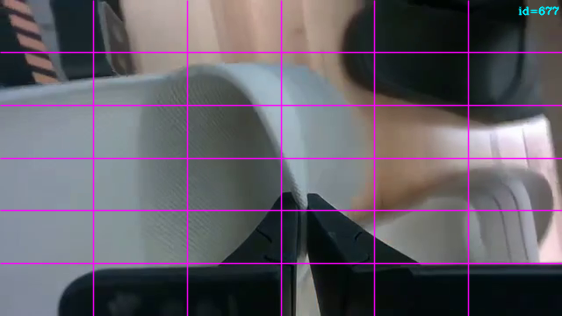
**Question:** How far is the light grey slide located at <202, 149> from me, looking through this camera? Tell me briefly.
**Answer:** It's roughly 147 mm from the lens.

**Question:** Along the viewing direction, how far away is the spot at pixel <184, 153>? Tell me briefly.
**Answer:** It's about 148 mm away.

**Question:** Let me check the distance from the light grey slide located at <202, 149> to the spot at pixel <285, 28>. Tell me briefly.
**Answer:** roughly 146 mm

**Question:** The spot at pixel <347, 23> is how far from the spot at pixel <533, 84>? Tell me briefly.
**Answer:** Approximately 182 mm.

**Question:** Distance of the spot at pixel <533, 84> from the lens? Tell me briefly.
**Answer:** 263 mm from the camera.

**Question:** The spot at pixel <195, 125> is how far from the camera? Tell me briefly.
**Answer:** Roughly 142 mm.

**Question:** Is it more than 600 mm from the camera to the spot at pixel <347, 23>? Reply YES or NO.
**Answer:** NO

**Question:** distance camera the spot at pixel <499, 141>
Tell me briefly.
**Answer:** 287 mm or so.

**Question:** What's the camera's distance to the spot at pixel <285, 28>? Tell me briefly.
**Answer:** The camera is 239 mm from the spot at pixel <285, 28>.

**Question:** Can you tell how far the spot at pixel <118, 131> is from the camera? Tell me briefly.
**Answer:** Close to 171 mm.

